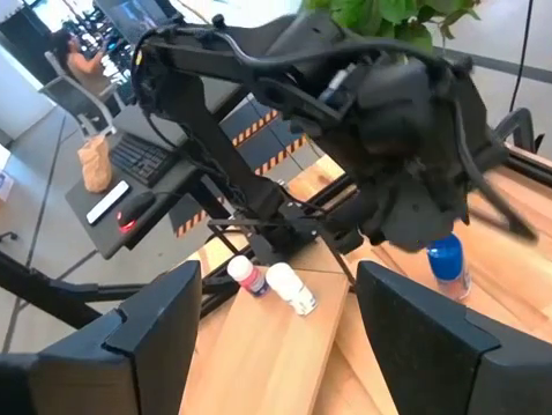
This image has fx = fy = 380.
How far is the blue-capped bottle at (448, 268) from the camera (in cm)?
45.1
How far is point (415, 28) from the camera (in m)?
0.418
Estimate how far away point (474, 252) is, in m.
0.544
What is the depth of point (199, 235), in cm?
235.7
